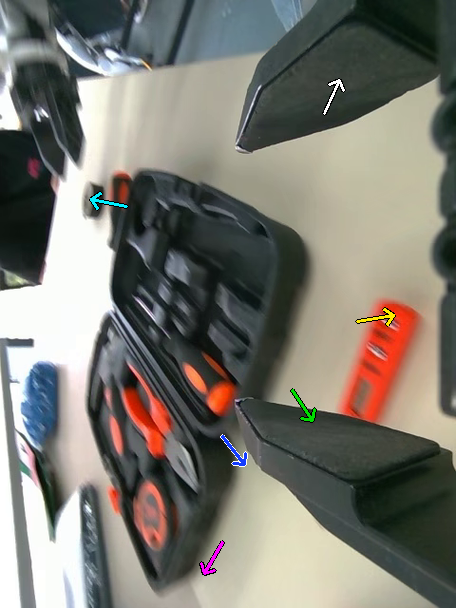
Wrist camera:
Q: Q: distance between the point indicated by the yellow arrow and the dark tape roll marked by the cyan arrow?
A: My estimate is 0.481 m.
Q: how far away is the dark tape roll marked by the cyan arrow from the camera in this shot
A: Roughly 0.527 m from the viewpoint.
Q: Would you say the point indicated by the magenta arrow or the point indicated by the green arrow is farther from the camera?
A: It would be the point indicated by the magenta arrow.
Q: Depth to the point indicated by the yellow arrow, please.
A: Looks like 0.156 m.
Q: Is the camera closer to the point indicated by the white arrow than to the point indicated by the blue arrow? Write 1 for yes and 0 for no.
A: 1
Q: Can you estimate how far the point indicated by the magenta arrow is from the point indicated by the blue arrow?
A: The distance is about 0.104 m.
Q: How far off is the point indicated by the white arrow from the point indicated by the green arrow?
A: Looks like 0.071 m.
